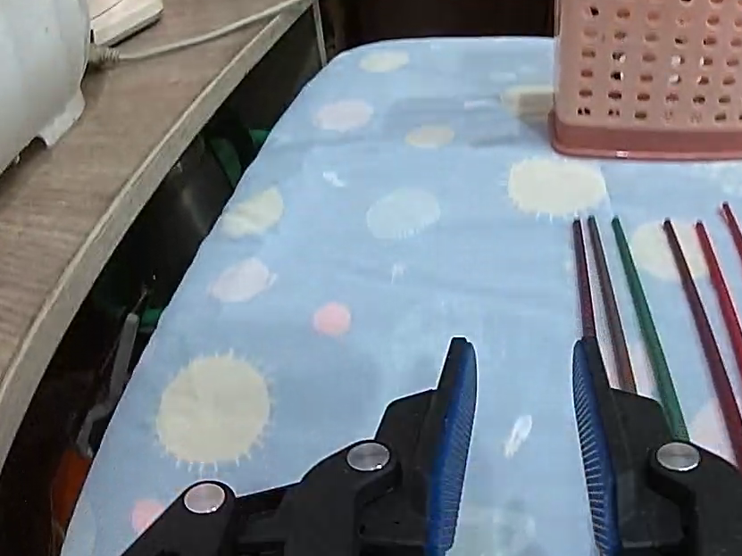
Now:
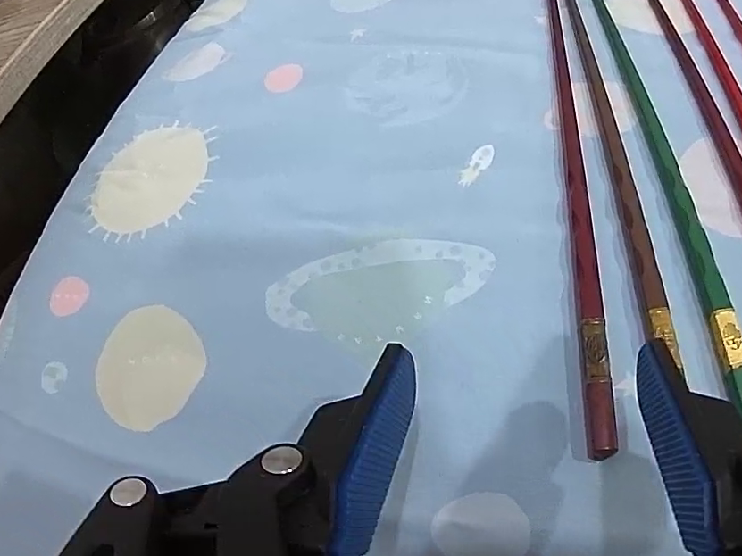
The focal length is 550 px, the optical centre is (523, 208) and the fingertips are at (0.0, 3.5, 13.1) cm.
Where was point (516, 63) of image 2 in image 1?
[547, 320]
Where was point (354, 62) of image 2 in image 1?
[397, 307]
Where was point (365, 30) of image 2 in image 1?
[404, 267]
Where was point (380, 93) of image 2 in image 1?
[425, 351]
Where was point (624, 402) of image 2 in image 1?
out of view
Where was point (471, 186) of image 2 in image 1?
[514, 456]
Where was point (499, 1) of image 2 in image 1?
[528, 238]
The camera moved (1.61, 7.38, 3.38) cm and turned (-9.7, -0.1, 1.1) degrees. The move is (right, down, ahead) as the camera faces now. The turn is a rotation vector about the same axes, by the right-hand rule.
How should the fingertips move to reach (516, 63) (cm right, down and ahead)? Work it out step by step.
Match in image 1: (547, 320)
Lens distortion: small
With the camera's turn undone = (547, 320) rotated by (9.7, 0.1, -1.1) degrees = (549, 225)
Shift in y = 225 - 63 = 162 px
Pixels from centre = 225 - 208 = 17 px
Depth = (focal length · move down - pixels from centre · move ahead) / shift = (550 · 7.38 - 17 · 3.38) / 162 = (4059 - 57.46) / 162 = 4001.54 / 162 = 24.7 cm
Right of the camera = (x - centre x) · depth / focal length = (516 - 523) · 24.7 / 550 = -0.3 cm
Down from the camera = (y - centre y) · depth / focal length = (63 - 208) · 24.7 / 550 = -6.5 cm
From the fingertips = (right, down, depth) - fingertips = (-0.3, -6.5, 24.7) - (0.0, 3.5, 13.1) = (-0.3, -10.0, 11.6) cm
Between the fingers? no
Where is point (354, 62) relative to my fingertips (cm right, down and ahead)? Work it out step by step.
Match in image 1: (397, 307)
Lens distortion: too large to triangulate
Depth by eye ≈ 24.4 cm
Right of the camera ≈ -8.0 cm
Down from the camera ≈ -6.9 cm
From the fingertips = (right, down, depth) - fingertips = (-8.0, -6.9, 24.4) - (0.0, 3.5, 13.1) = (-8.0, -10.4, 11.3) cm
Between the fingers? no
